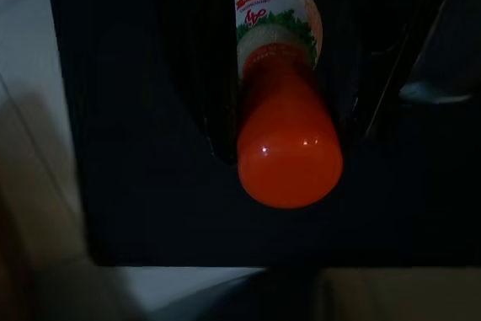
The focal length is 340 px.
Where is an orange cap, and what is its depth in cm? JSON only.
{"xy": [288, 147], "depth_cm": 7.2}
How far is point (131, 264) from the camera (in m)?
0.828
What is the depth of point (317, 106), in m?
0.080
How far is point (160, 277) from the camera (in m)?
0.820
